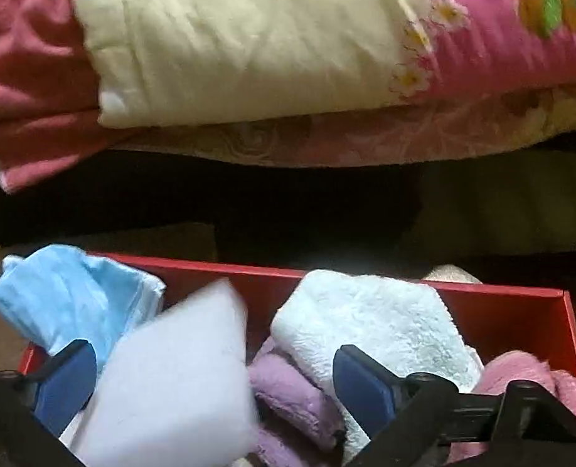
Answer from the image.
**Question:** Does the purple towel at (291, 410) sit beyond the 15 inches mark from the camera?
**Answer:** no

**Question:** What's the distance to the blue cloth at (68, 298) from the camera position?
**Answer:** That's 7.9 inches.

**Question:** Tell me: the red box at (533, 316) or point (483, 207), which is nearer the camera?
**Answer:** The red box at (533, 316), by the look of it.

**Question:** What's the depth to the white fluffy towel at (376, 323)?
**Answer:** 6.7 inches from the camera.

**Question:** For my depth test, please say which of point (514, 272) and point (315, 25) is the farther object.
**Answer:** I think point (514, 272).

